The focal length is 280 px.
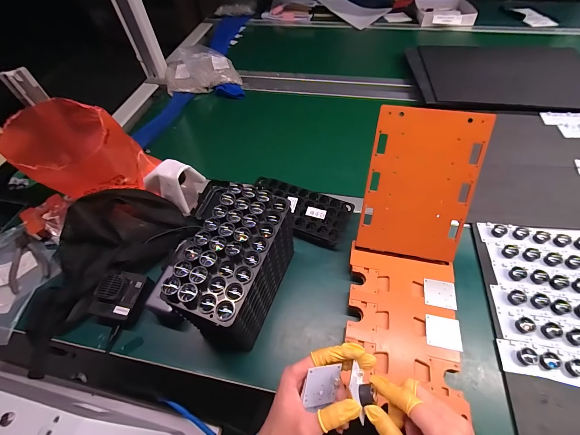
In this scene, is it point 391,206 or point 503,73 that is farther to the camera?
point 503,73

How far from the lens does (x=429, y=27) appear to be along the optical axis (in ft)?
3.36

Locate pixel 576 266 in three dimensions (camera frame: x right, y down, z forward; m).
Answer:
(0.494, 0.085, 0.477)

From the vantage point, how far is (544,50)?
89.5 centimetres

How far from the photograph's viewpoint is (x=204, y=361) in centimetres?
43.7

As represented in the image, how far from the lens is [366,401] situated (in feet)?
0.96

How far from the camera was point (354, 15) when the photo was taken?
110.2 cm

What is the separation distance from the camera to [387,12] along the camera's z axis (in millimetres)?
1097

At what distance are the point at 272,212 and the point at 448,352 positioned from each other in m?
0.32

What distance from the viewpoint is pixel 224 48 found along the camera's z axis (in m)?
1.02

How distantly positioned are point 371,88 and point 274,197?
2.136 ft

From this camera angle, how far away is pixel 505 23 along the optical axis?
102.1 centimetres

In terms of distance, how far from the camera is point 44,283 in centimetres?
51.1

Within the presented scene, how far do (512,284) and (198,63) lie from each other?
37.40 inches

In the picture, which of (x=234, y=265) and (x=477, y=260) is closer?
(x=234, y=265)

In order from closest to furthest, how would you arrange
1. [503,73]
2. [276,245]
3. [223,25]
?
[276,245] < [503,73] < [223,25]

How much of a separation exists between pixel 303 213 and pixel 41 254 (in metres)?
0.52

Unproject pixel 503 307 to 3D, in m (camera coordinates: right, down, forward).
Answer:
(0.347, 0.146, 0.449)

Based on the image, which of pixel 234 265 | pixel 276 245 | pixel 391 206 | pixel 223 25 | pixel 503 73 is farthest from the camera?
pixel 223 25

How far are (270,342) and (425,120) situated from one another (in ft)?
1.39

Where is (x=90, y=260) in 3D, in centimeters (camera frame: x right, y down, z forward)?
(-34.6, 7.5, 47.9)

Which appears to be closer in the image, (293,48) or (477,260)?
(477,260)

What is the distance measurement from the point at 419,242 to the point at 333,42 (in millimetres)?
976
